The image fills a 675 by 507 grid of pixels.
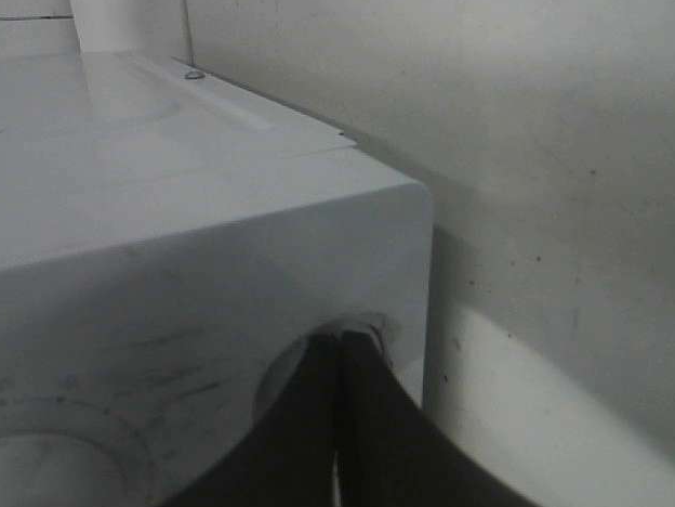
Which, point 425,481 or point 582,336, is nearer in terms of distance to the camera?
point 425,481

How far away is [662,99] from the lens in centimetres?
9.1

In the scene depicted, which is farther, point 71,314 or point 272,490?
point 71,314

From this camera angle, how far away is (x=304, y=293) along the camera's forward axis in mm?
111

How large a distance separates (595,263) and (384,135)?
75mm

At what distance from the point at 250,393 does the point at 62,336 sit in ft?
0.128

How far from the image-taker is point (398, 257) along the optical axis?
4.75 inches

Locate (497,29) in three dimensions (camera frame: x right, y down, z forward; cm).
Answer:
(3.5, -4.9, 11.8)

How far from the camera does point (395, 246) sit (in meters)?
0.119

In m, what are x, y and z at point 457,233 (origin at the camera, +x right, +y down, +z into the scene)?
(0.032, -0.005, 0.144)

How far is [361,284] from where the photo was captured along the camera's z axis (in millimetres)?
118

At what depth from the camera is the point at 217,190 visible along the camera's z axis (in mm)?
110

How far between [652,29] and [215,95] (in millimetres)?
151

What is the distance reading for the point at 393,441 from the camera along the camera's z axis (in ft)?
0.253

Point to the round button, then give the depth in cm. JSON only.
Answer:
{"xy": [269, 384], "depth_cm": 11.5}

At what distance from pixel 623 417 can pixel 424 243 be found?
53 mm

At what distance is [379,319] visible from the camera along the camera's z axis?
124 mm

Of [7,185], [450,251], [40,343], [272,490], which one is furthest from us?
[450,251]
